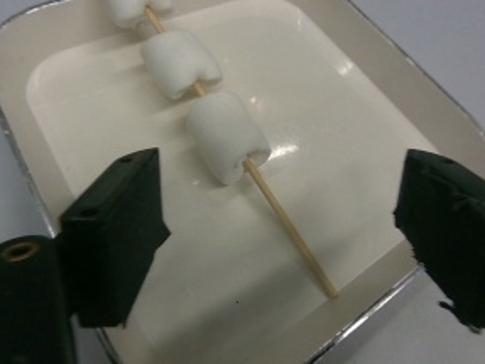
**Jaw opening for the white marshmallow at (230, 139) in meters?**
0.021

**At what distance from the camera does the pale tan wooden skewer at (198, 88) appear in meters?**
0.132

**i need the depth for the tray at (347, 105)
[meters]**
0.162

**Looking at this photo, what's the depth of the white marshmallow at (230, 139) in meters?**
0.123

